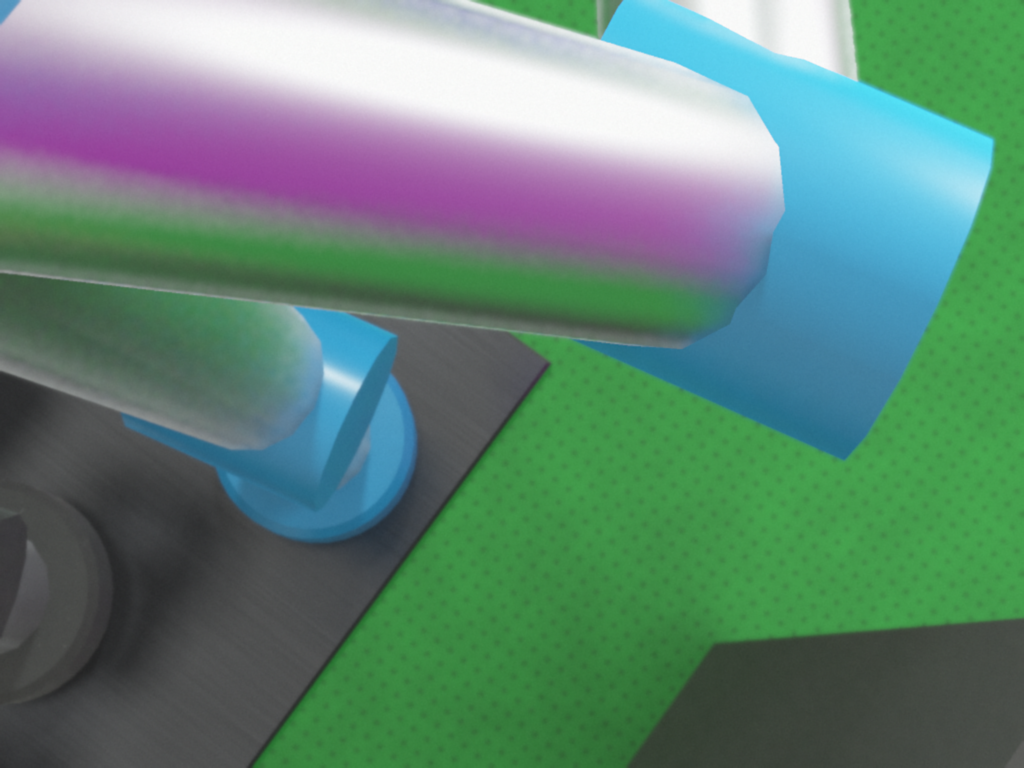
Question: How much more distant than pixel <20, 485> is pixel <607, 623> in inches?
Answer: Around 37.9 inches.

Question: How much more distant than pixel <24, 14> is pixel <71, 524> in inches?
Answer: Around 22.3 inches.

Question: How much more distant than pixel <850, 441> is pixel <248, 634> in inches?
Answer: Around 18.4 inches.

